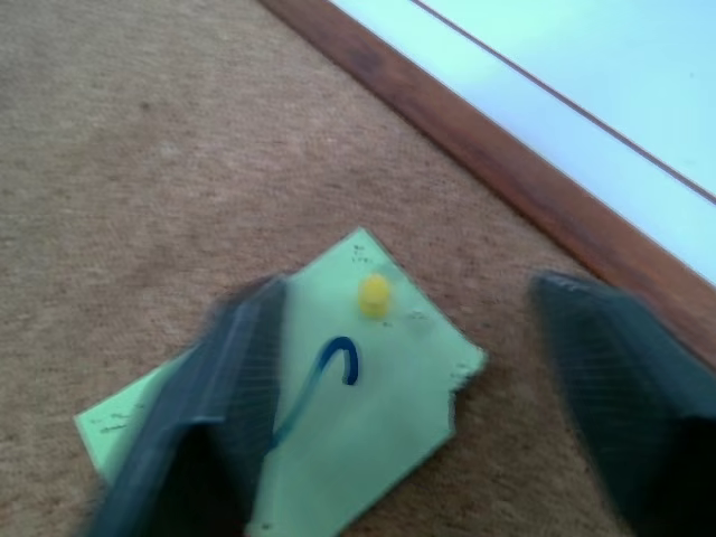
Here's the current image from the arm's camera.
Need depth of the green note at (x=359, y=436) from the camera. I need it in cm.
I'd estimate 9.5 centimeters.
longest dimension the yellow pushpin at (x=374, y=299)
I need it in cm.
Best guess, 1.2 centimeters.
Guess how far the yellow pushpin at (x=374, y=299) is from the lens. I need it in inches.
Approximately 4.3 inches.
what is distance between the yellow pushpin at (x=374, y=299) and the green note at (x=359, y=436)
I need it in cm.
My estimate is 3.3 centimeters.
